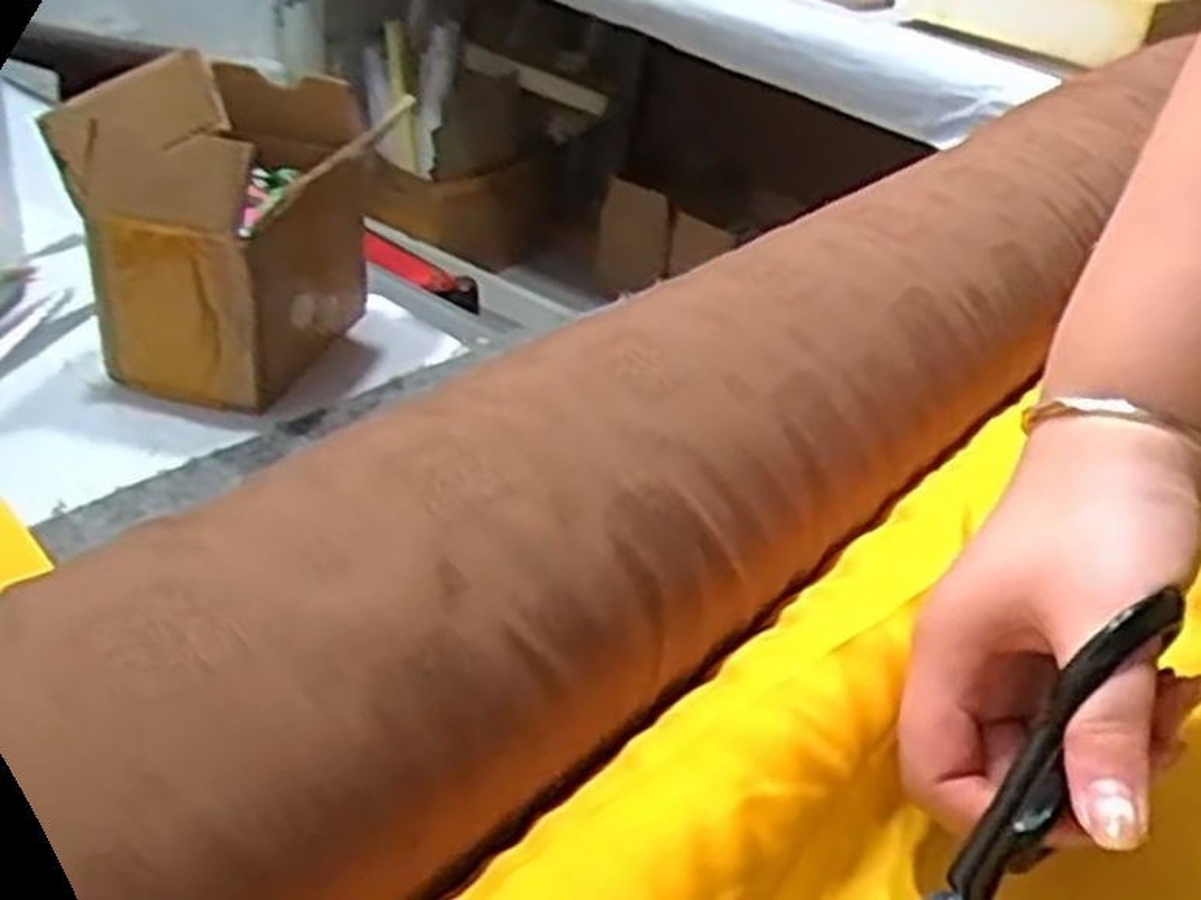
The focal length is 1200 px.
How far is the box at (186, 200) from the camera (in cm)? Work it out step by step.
Edges: (195, 50), (195, 405)
Real size ~ 17.6 cm
Apparent size = 405 - 50 = 355 px
Distance = focal length * real size / apparent size = 1200 * 17.6 / 355 = 59.5 cm
